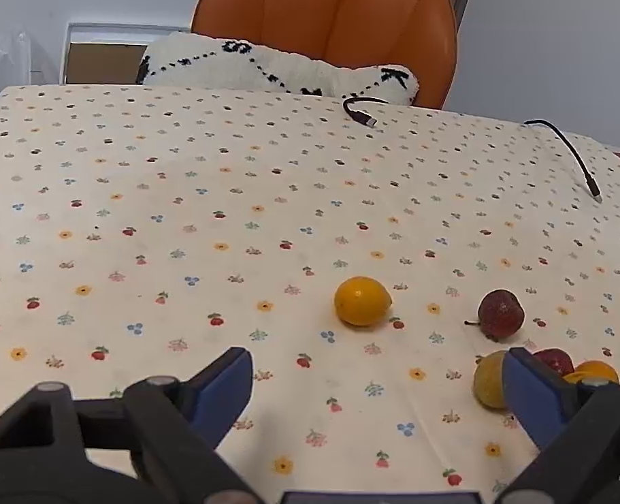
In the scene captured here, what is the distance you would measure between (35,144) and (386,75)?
24.29 inches

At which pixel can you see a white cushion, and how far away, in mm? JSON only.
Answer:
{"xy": [278, 67], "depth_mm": 798}

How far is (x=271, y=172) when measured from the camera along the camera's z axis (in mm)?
350

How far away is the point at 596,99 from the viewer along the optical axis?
1.106 metres

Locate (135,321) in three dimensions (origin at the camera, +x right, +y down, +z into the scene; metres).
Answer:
(-0.079, 0.031, 0.217)

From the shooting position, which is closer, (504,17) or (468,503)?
(468,503)

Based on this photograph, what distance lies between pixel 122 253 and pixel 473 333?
0.186 m

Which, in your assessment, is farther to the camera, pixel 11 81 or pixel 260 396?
pixel 11 81

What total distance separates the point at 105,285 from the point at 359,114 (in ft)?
1.021

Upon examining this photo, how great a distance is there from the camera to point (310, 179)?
0.352m

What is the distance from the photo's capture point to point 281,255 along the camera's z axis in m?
0.277

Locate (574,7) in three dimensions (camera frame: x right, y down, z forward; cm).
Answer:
(71.1, -68.2, 114.1)

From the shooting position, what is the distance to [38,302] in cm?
21.1

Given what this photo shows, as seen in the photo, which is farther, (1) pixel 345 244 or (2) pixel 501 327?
(1) pixel 345 244

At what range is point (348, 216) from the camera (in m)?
0.323

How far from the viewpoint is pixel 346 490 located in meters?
0.168

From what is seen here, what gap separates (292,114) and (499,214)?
0.208 m

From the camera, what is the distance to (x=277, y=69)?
0.797 metres

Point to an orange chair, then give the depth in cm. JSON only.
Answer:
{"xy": [325, 13], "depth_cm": 86.3}
